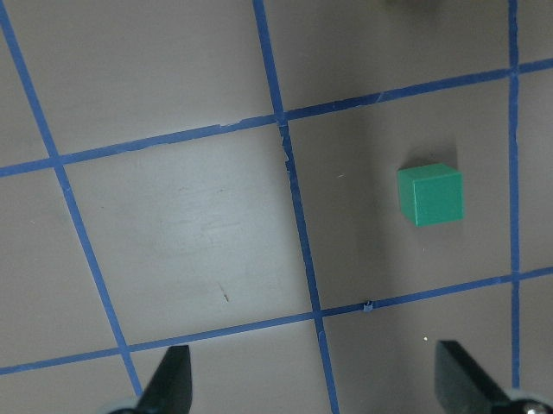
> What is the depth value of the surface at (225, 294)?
473 millimeters.
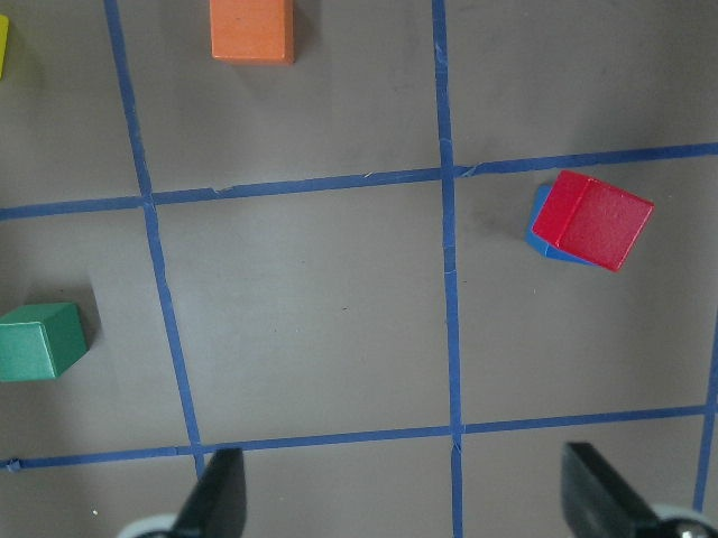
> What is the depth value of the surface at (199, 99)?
402 millimeters.
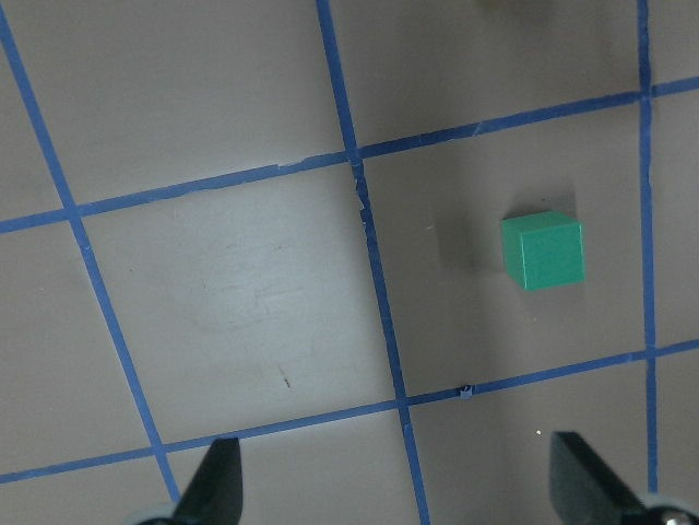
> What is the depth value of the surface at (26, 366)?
460 millimeters.
